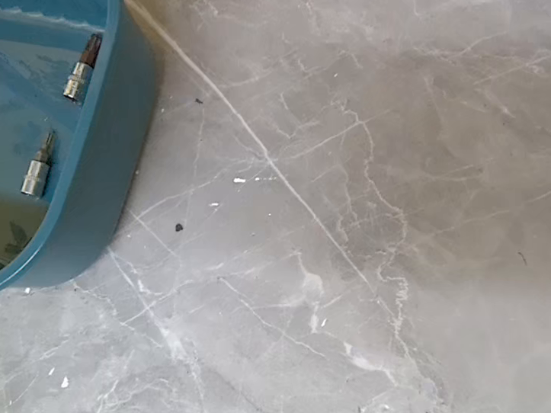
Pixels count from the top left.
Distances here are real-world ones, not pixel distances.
straight-line distance point (x=235, y=4) to point (x=224, y=289): 14.9 centimetres.
lens-to-point (x=235, y=4) distance: 29.4 centimetres.
which farther point (x=224, y=289) or point (x=61, y=199): Point (x=224, y=289).
